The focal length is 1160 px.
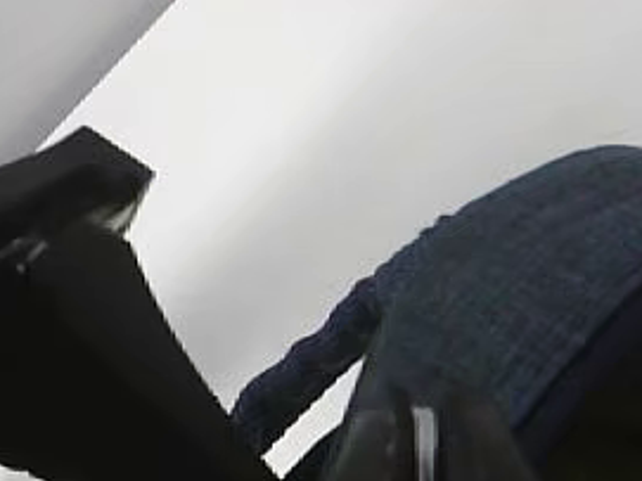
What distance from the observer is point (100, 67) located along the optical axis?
771 mm

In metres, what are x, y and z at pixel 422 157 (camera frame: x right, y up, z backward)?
(0.044, 0.036, -0.505)

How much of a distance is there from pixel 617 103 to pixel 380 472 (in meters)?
0.365

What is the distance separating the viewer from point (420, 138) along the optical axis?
0.513m

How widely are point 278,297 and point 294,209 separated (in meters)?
0.048

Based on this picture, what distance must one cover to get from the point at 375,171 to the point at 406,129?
2.4cm

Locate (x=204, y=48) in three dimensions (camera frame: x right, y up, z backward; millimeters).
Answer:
(-67, 113, -691)

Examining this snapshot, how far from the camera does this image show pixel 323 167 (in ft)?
1.814

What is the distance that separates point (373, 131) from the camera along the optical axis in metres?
0.540

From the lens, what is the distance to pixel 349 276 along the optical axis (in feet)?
1.646

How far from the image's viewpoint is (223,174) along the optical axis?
2.000 ft

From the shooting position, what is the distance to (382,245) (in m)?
0.496

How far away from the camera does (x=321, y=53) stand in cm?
60.3

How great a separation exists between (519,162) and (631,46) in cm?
6.3

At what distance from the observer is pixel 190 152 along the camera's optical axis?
2.108ft

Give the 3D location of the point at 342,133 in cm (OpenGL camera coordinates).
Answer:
(1.0, 5.1, -55.5)
